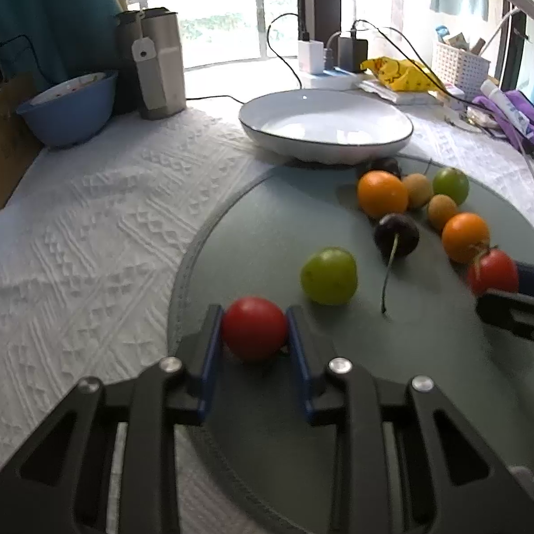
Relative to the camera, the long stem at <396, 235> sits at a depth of 0.14 metres.
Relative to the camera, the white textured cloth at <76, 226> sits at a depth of 0.19 metres.
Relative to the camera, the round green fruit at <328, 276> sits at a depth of 0.12 metres.
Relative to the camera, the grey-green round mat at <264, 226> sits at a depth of 0.18 metres.
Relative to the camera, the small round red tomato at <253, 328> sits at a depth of 0.10 metres.
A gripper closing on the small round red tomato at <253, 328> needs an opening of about 0.03 metres.
